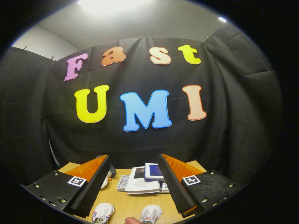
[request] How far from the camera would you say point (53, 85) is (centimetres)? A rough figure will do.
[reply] About 73 cm
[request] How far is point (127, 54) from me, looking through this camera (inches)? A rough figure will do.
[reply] About 30 in
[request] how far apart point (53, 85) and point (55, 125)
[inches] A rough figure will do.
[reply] About 21 in
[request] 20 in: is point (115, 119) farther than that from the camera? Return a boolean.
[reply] True
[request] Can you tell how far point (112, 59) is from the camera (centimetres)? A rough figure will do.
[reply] About 77 cm
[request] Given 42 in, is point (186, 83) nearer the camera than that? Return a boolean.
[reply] True
